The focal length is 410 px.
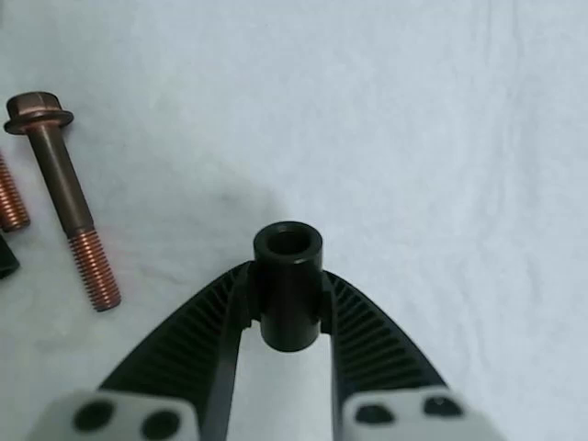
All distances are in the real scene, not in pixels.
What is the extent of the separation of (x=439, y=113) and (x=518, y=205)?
0.042 meters

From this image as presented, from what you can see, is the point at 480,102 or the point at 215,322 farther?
the point at 480,102

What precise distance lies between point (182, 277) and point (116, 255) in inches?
0.98

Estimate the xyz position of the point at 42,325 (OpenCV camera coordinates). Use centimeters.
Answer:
(-9.4, 3.8, 15.0)

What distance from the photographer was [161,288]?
0.149m

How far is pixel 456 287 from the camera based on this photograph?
147mm

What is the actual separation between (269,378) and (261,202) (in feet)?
0.208

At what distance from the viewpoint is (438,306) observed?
147 mm

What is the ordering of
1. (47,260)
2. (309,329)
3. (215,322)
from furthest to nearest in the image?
(47,260)
(309,329)
(215,322)

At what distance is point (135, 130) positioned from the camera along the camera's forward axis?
5.84 inches

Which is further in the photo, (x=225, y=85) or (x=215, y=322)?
(x=225, y=85)

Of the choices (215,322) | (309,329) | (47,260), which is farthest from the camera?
(47,260)

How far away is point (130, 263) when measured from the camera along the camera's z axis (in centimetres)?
14.9

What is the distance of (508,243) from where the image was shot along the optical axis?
5.73 inches

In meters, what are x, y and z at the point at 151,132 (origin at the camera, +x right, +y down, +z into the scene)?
(-0.054, -0.031, 0.148)

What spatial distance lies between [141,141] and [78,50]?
0.040 m

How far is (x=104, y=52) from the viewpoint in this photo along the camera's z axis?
0.148 metres

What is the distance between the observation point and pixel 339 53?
146 mm

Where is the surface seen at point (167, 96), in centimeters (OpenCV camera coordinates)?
(-4.8, -4.4, 14.8)

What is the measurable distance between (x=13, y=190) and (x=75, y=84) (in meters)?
0.043

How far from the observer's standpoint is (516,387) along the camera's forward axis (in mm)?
147

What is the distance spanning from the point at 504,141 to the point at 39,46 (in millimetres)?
168

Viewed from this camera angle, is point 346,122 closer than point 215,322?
No
